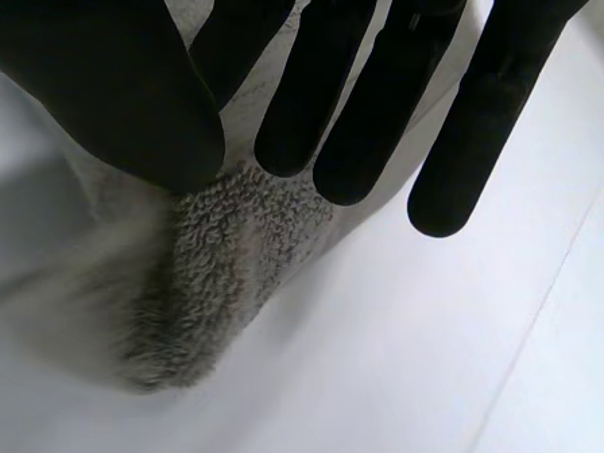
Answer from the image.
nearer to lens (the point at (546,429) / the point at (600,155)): point at (546,429)
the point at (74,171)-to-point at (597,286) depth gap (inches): 7.4
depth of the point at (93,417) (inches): 5.9
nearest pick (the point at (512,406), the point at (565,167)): point at (512,406)
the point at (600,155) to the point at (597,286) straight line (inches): 6.0
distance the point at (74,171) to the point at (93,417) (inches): 3.1
